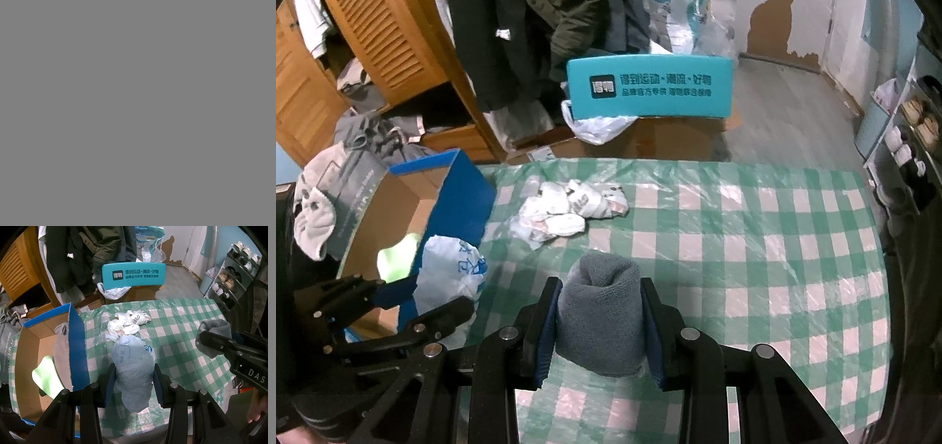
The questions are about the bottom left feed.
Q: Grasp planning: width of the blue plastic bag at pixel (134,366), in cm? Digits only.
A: 4.1
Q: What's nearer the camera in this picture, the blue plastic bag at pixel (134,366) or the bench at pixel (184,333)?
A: blue plastic bag
